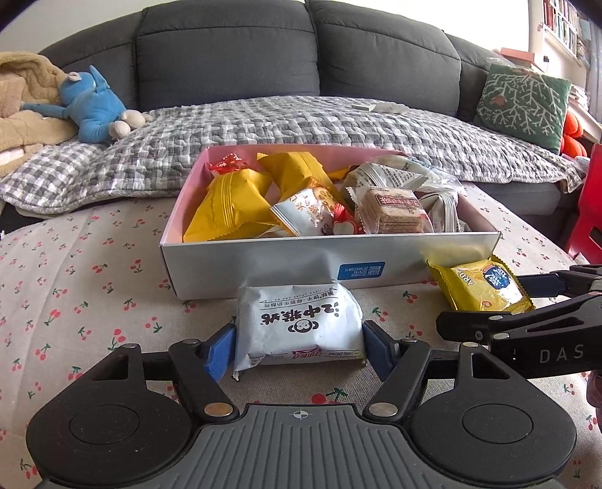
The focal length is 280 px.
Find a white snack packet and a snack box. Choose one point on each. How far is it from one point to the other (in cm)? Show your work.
White snack packet: pixel (285, 323), depth: about 13.5 cm
Snack box: pixel (207, 269), depth: about 16.7 cm
Offset in the image plane: about 5.6 cm
Depth offset = 16.7 - 13.5 = 3.2 cm
Total distance = sqrt(offset in the image plane^2 + depth offset^2) = sqrt(5.6^2 + 3.2^2) = 6.4 cm
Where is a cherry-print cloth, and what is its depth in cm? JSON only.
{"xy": [84, 286], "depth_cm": 19.0}
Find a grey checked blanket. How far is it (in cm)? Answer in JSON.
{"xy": [70, 175], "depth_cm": 33.3}
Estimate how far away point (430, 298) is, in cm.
19.0
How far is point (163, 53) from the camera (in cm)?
58.4
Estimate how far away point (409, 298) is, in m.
0.190
